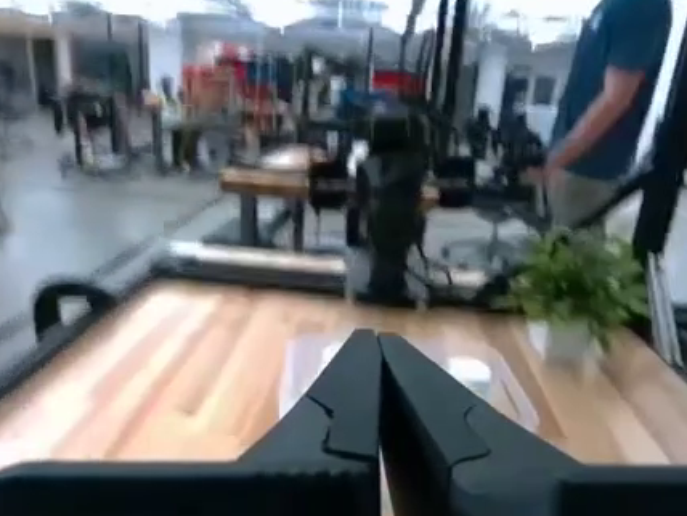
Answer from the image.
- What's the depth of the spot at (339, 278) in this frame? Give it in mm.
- 878 mm.
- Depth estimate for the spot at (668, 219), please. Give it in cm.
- 72.5 cm.
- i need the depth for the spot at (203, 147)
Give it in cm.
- 460.6 cm.
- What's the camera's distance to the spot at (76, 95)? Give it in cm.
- 455.2 cm.
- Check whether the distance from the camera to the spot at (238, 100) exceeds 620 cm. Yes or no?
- No.
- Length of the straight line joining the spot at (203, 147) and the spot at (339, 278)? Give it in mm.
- 4059 mm.
